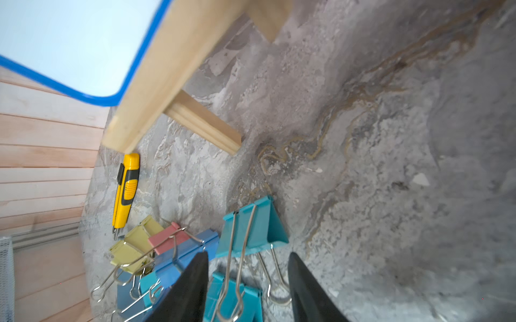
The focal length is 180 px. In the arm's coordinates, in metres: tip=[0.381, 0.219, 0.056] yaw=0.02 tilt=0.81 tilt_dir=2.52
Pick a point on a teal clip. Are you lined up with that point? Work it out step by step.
Teal clip: at (254, 226)
Spot straight below the gripper: (282, 237)
Error right in the picture ≈ -0.019 m
Error up in the picture ≈ 0.004 m
Picture right, in the arm's axes = (cos(yaw), sin(yaw)) = (cos(0.02), sin(0.02)) = (1.000, 0.020)
Picture up, in the arm's axes = (-sin(yaw), cos(yaw)) = (-0.020, 1.000)
Move = error right × picture right + error up × picture up = -0.019 × (1.000, 0.020) + 0.004 × (-0.020, 1.000) = (-0.019, 0.004) m
Target = tip + move = (0.381, 0.219) + (-0.019, 0.004) = (0.362, 0.223) m
Length of the move = √((-0.019)² + 0.004²) = 0.019 m
Lined up (within 0.02 m)? 0.019 < 0.02, so yes
